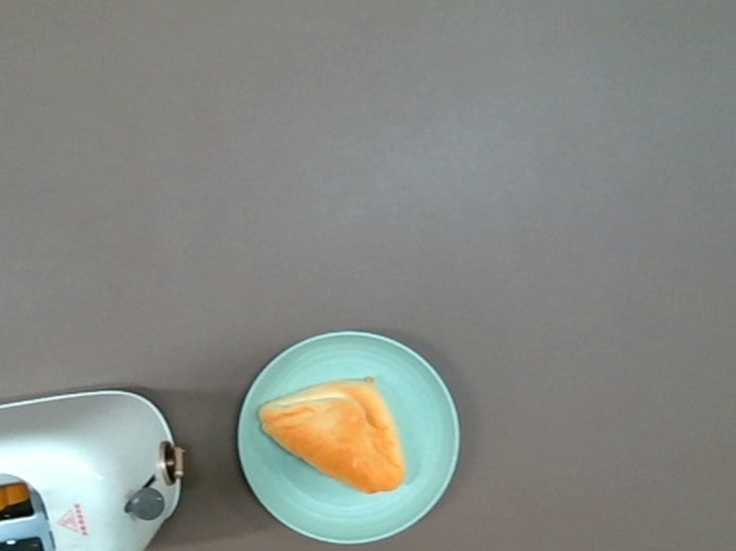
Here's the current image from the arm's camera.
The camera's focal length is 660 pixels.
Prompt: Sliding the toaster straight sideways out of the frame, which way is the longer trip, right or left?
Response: Right

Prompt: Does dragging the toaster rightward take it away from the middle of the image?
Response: No

